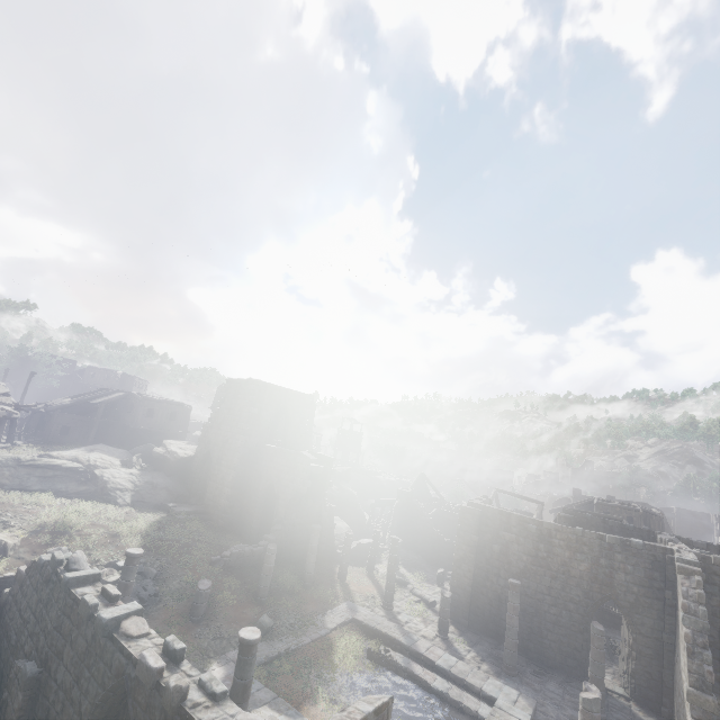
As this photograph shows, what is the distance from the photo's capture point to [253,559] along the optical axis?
20.8 meters

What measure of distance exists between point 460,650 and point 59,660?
1739 cm

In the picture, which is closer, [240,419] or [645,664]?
[645,664]

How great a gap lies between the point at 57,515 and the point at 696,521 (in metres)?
86.7

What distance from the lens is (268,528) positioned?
27578mm

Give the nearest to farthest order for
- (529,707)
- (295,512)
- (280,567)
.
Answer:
1. (529,707)
2. (280,567)
3. (295,512)

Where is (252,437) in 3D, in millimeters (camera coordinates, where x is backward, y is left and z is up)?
(-26547, 7923, -5683)

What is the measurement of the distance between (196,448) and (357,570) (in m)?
15.8

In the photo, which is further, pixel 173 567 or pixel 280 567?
pixel 280 567

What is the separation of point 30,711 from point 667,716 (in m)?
23.3

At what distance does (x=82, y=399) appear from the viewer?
114 feet

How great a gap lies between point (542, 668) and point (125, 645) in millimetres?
20177

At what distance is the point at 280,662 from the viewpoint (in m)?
14.7

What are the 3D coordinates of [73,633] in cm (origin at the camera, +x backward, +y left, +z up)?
(-850, 676, -647)

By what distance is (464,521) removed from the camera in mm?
22422

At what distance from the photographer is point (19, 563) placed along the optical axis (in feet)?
50.3

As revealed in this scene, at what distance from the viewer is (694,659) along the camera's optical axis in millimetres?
12602

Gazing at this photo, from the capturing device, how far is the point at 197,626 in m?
15.2

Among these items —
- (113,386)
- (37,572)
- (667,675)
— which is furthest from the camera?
(113,386)

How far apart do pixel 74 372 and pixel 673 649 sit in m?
79.7

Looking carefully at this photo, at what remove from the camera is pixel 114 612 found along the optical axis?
7980 millimetres

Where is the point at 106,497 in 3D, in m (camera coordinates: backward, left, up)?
(-23.58, 16.62, -9.03)

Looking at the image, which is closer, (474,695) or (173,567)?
(474,695)
